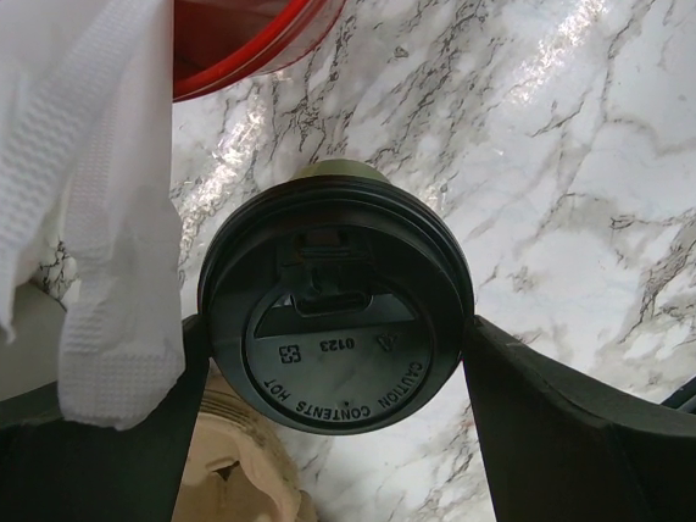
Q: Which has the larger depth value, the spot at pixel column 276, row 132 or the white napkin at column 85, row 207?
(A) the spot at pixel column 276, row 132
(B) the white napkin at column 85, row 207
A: (A)
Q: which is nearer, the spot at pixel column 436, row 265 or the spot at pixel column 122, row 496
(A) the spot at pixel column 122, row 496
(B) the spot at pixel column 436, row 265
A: (A)
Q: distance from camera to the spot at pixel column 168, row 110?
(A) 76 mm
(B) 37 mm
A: (A)
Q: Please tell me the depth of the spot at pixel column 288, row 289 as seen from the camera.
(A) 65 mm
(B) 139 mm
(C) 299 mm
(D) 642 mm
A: (B)
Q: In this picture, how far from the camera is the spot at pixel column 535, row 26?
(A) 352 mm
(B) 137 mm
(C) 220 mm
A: (C)
